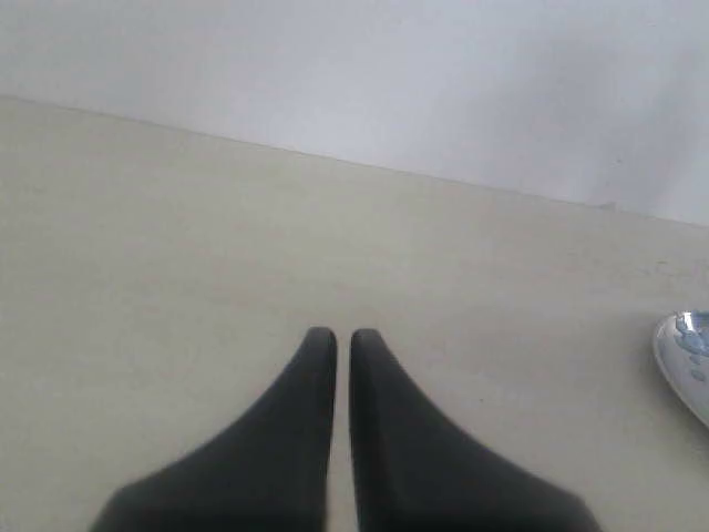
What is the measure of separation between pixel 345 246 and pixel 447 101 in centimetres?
23.5

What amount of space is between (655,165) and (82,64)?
690mm

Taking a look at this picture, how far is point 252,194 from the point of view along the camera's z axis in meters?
0.580

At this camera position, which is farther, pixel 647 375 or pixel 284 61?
pixel 284 61

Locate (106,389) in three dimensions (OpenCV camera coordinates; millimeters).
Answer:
(-150, 90, 336)

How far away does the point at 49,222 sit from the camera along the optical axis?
0.474 metres

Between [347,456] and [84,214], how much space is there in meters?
0.461

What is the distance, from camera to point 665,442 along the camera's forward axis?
1.238ft

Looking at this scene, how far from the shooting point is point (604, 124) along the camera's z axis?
2.103ft

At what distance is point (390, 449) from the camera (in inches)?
2.62

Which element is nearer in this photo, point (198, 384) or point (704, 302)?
point (198, 384)

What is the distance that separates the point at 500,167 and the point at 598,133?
116 millimetres

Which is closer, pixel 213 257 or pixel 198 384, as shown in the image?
pixel 198 384

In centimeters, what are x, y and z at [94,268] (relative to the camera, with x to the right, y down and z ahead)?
(-20.2, 2.1, 43.1)

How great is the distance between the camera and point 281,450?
2.63 inches

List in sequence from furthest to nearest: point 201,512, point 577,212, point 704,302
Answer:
point 577,212
point 704,302
point 201,512

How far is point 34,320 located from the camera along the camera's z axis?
1.225 ft

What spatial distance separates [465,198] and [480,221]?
5.1cm

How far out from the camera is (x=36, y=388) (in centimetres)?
32.8

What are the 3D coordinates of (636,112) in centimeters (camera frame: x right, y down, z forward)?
(32.5, -14.7, 63.0)

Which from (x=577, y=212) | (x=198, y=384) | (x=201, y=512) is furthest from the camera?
(x=577, y=212)

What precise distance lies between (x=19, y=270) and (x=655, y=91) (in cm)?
65.0

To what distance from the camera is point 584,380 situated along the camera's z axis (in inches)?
16.47
